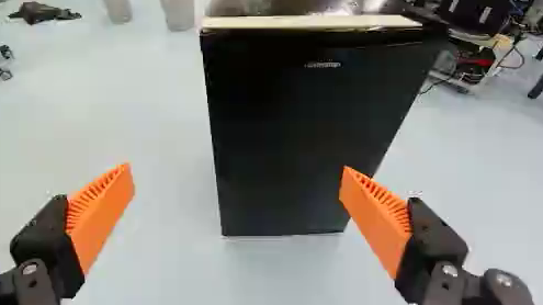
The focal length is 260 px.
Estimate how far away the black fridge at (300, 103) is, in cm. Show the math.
Physical span ≈ 45.8 cm
Edge pixels: (209, 109), (415, 97)
Span in the image = √((415 - 209)² + (109 - 97)²) = 206 px
Distance = focal length × physical span / span in the image = 260 × 45.8 / 206 = 57.8 cm
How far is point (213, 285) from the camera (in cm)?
85.3
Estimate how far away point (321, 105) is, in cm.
58.5
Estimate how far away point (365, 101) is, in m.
0.58
